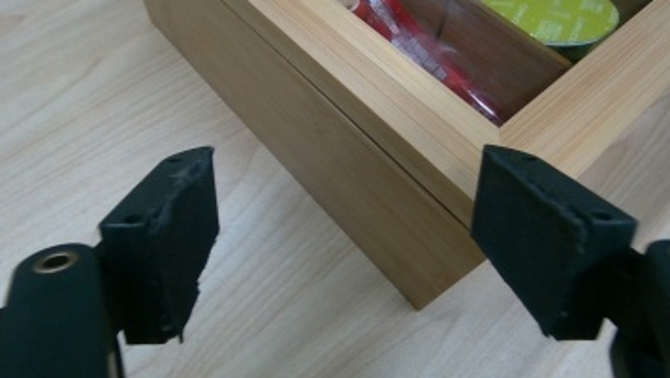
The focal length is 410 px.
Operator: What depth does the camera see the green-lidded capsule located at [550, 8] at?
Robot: about 17 cm
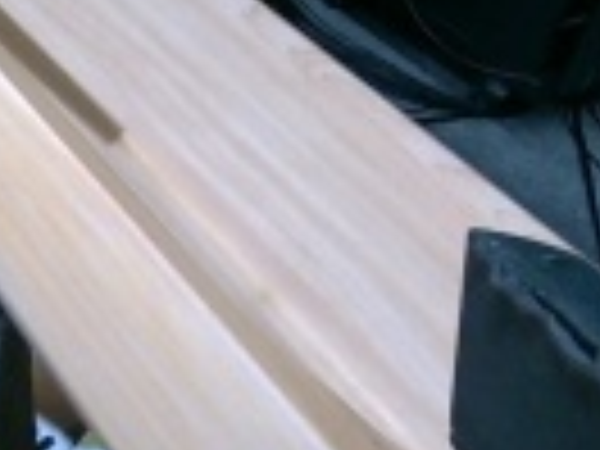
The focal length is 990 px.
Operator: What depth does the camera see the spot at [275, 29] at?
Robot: about 61 cm
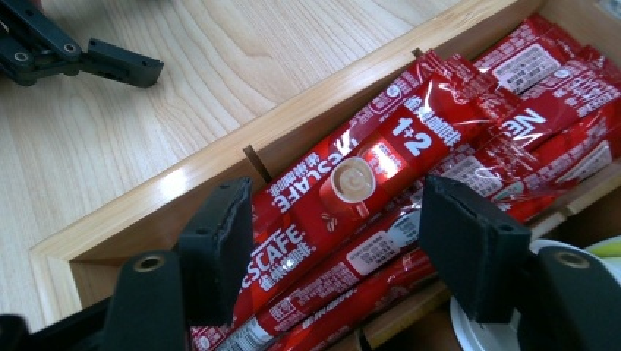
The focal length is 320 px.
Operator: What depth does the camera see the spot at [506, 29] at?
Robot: about 13 cm
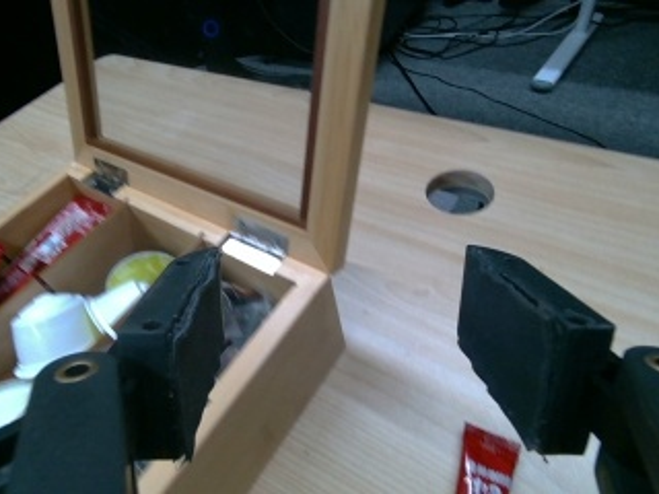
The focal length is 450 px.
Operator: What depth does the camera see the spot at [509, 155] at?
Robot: about 37 cm
